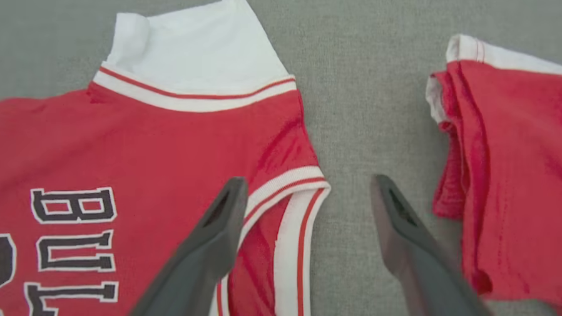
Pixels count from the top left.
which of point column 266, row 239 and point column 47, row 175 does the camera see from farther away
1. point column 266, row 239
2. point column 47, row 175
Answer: 2.
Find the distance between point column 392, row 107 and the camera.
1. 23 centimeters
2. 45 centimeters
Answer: 1.
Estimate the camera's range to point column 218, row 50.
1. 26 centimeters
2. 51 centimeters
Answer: 1.
